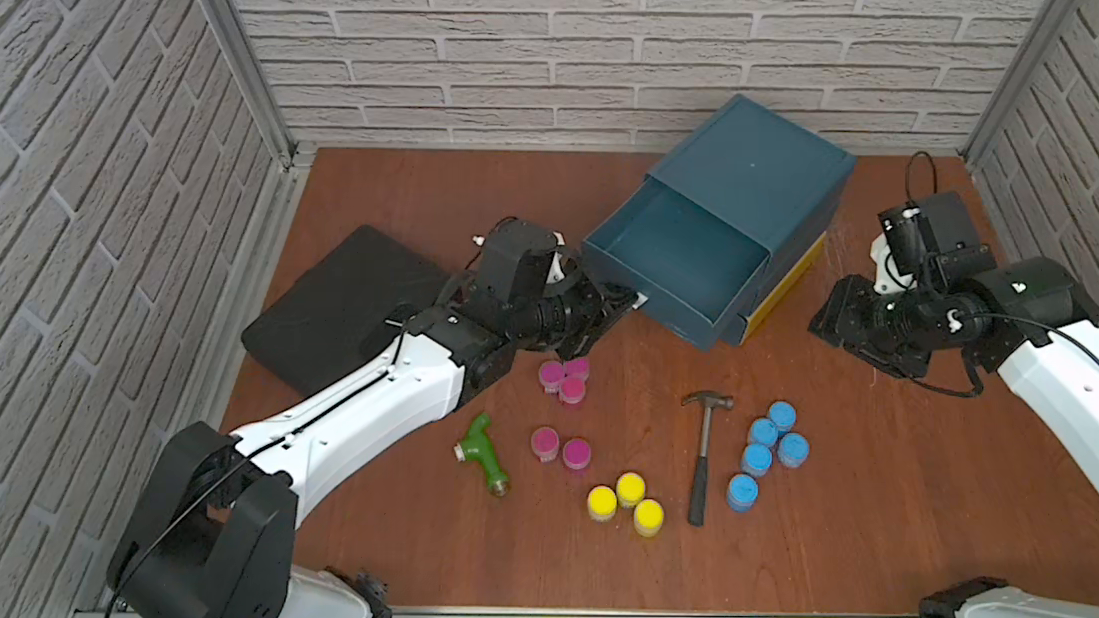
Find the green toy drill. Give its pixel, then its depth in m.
(477, 447), 0.888 m
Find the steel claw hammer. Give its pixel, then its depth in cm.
(708, 400), 93.4 cm
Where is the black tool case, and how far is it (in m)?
(324, 279), 1.013 m
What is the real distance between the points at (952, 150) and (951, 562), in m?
0.715
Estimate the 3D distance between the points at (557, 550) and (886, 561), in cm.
37.7
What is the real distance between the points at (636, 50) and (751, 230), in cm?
41.3
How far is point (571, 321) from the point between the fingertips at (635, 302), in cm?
12.0
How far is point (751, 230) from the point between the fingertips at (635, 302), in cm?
15.9
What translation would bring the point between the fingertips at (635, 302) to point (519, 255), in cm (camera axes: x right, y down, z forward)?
-11.2, -6.3, -19.3
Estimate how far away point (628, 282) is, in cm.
81.9
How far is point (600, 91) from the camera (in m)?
1.178
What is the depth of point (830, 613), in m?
0.792
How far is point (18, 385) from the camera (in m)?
0.693
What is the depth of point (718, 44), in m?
1.113
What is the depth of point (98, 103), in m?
0.799
